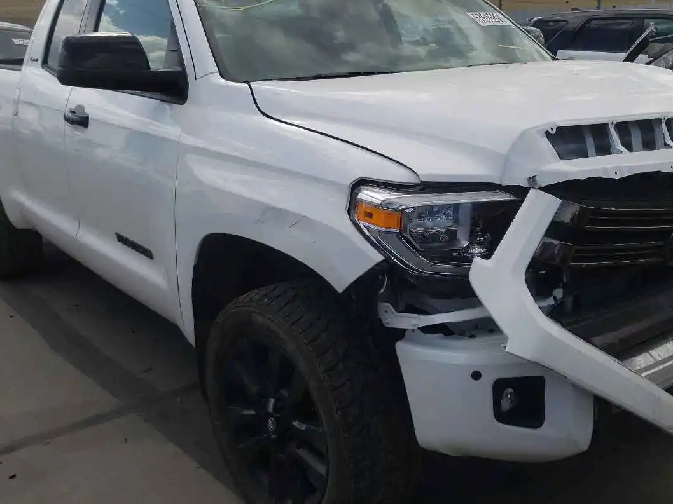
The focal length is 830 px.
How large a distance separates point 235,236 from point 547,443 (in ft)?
3.74

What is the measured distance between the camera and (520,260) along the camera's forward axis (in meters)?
1.99

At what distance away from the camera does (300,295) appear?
2394 mm

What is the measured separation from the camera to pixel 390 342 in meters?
2.30

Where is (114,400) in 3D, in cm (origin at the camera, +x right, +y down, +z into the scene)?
(-98, 66, 376)

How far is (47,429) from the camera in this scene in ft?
11.5

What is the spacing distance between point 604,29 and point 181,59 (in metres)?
8.04

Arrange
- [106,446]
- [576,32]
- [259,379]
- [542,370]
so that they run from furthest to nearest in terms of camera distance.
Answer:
[576,32]
[106,446]
[259,379]
[542,370]

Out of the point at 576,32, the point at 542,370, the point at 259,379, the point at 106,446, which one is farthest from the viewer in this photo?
the point at 576,32

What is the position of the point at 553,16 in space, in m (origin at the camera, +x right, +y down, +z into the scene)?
(2.89, -3.15, 10.81)

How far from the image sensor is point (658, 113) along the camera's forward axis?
224cm

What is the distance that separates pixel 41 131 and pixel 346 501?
266 cm

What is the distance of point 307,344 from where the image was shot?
2301 millimetres

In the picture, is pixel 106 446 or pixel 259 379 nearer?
pixel 259 379

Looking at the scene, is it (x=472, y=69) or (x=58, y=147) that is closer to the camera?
(x=472, y=69)

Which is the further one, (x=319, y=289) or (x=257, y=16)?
(x=257, y=16)

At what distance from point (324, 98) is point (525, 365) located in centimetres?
103

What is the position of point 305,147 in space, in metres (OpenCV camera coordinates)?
(-0.09, -0.30, 2.37)

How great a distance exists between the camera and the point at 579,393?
2.08 m

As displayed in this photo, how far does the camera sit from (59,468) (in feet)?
10.5

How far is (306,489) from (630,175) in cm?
134

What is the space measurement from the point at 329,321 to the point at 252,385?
47cm

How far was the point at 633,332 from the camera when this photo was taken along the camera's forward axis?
2228 mm
